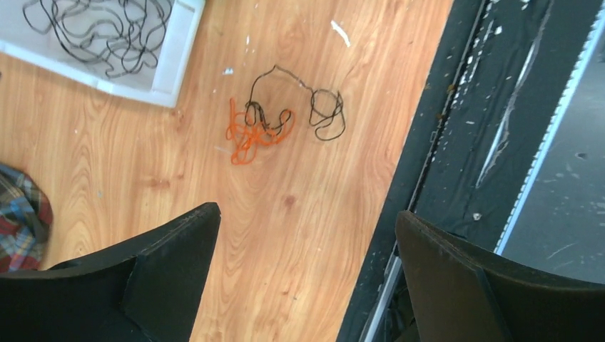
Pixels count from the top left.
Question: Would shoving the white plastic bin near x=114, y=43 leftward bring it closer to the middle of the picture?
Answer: No.

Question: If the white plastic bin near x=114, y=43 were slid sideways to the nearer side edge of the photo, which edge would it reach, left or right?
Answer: Left.

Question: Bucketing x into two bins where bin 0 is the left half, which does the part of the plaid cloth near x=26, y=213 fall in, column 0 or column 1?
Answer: Column 0.

